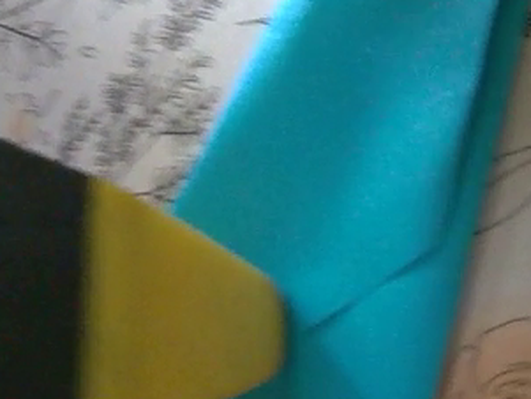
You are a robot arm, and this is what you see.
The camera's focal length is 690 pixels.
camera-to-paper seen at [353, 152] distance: 11.0 cm
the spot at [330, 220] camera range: 11.1 cm
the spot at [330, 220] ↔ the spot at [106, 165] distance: 6.4 cm
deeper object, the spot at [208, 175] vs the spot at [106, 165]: The spot at [106, 165]
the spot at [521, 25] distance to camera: 9.5 cm
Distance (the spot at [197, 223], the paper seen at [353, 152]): 3.6 cm
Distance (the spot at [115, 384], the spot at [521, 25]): 7.3 cm
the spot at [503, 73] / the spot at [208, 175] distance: 5.8 cm
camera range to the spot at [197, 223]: 13.1 cm
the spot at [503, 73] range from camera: 9.6 cm
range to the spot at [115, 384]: 8.6 cm
